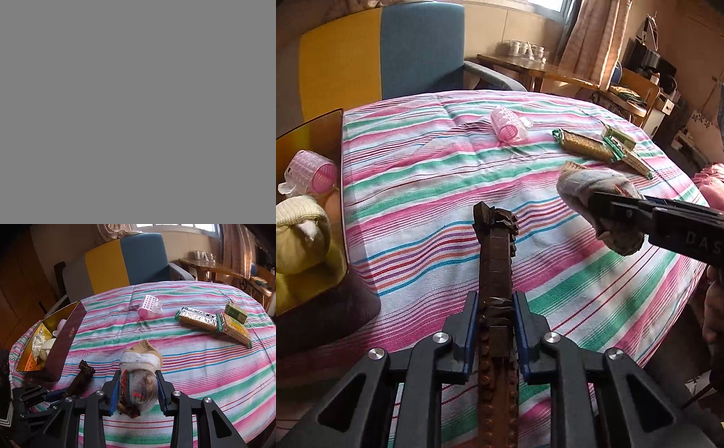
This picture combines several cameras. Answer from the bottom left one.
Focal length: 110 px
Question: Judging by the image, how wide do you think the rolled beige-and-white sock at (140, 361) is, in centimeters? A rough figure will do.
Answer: About 3 cm.

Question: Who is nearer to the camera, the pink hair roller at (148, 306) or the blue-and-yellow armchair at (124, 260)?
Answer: The pink hair roller is nearer.

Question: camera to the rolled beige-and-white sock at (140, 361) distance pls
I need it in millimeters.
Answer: Somewhere near 104 mm.

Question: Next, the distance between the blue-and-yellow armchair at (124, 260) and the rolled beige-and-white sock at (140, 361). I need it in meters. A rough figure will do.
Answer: I get 0.96 m.

